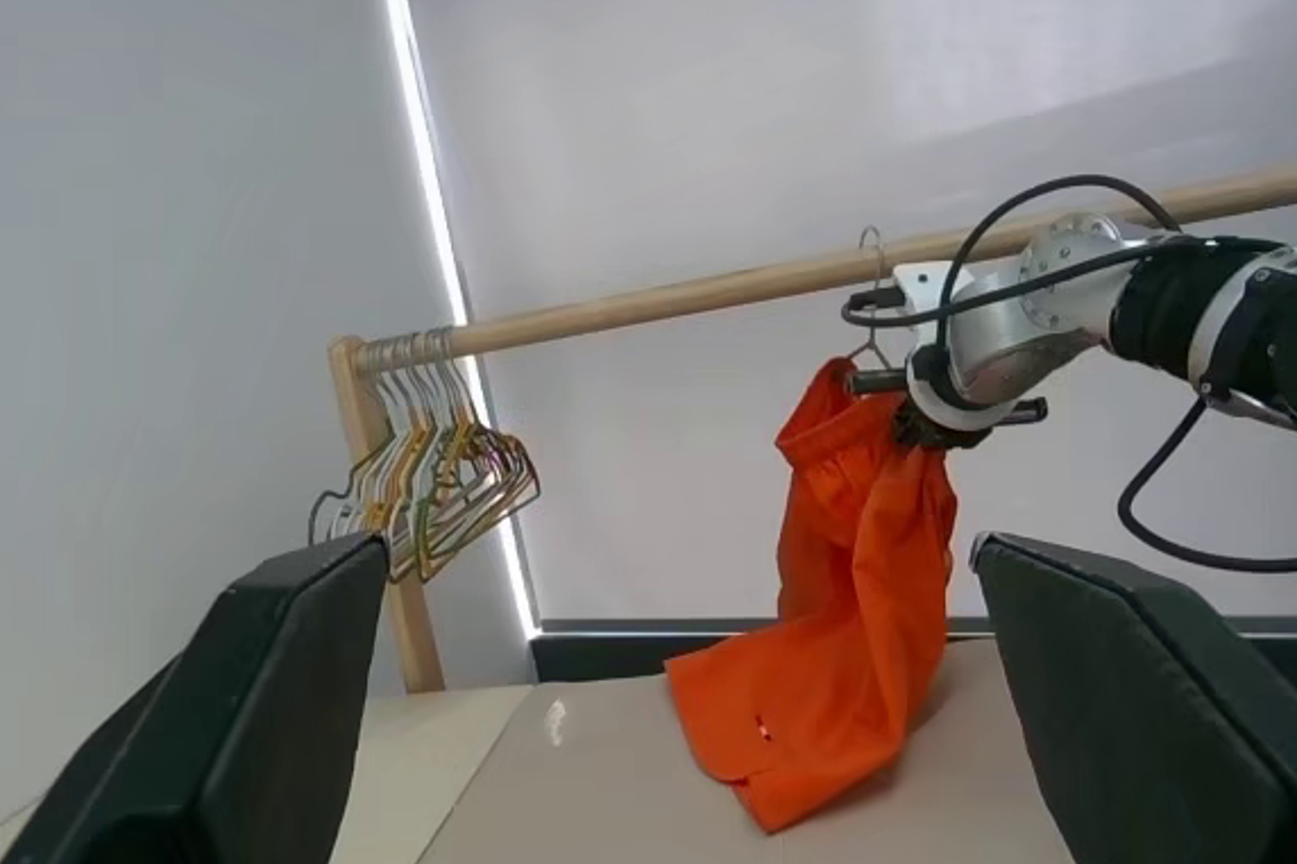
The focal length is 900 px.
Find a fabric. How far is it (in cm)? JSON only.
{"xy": [803, 706], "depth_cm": 64.6}
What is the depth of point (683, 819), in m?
0.557
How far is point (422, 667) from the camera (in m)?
0.888
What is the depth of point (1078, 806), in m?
0.084
